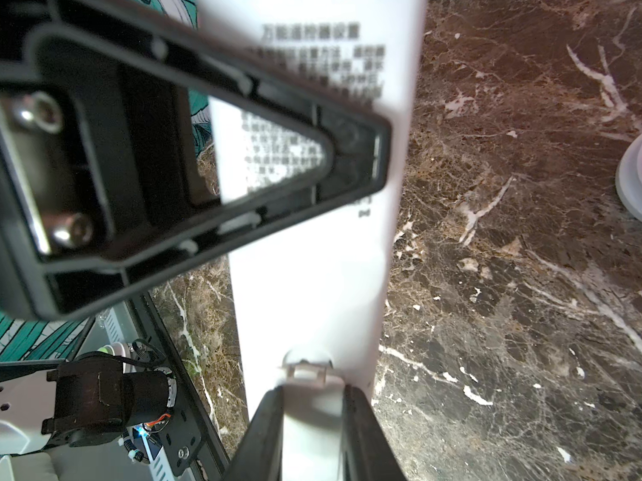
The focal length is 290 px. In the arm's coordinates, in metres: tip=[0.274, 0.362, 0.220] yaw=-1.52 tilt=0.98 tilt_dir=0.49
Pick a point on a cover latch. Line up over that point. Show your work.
Cover latch: at (306, 368)
Where the gripper would land: (307, 404)
Gap right in the image ≈ 0.007 m
Gap up in the image ≈ 0.010 m
Image right, in the arm's axes = (cos(yaw), sin(yaw)) = (cos(-1.52), sin(-1.52)) = (0.051, -0.999)
Image up, in the arm's axes = (-sin(yaw), cos(yaw)) = (0.999, 0.051)
Move = gap right × image right + gap up × image up = 0.007 × (0.051, -0.999) + 0.010 × (0.999, 0.051) = (0.010, -0.006) m
Target = tip + move = (0.274, 0.362) + (0.010, -0.006) = (0.284, 0.356) m
Length of the move = √(0.010² + (-0.006)²) = 0.012 m
Already lined up (within 0.02 m)? 0.012 < 0.02, so yes
